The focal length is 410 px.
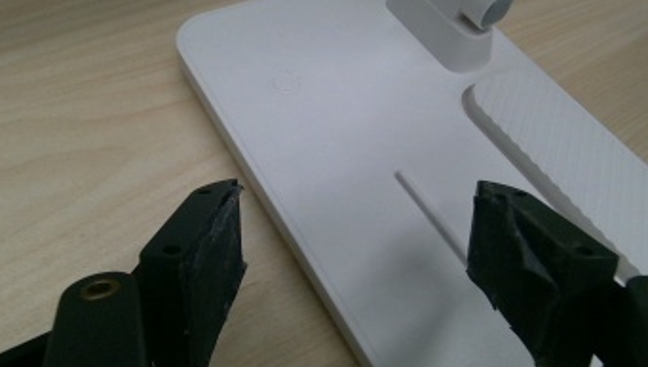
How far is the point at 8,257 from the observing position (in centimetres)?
10.7

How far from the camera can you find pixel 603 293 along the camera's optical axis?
62 mm

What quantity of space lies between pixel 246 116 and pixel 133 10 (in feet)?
0.267

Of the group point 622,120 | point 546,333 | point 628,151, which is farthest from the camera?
point 622,120

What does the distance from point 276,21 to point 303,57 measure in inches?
0.82

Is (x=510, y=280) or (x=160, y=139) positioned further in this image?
(x=160, y=139)

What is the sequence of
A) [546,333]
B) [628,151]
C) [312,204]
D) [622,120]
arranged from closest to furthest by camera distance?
[546,333]
[312,204]
[628,151]
[622,120]

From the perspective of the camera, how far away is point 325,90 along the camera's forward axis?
0.461 ft

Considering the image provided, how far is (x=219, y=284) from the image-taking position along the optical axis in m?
0.080

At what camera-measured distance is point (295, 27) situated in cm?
15.5

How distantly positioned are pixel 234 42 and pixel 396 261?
0.095m

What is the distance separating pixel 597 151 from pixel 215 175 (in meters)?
0.125

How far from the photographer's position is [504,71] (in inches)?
5.99

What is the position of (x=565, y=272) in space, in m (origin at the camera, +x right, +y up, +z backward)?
(0.037, -0.014, -0.062)

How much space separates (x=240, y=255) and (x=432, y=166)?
66 mm

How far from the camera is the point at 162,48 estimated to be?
0.517ft

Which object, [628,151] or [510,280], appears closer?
[510,280]

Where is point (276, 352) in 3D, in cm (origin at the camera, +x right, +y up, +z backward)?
(-1.2, -4.4, -10.6)

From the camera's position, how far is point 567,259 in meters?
0.062

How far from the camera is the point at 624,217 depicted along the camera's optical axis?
123 mm

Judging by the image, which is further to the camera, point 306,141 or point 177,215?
point 306,141

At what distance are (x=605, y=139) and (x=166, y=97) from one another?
0.152 meters

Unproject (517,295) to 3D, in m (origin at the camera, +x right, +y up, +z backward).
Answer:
(0.034, -0.020, -0.072)
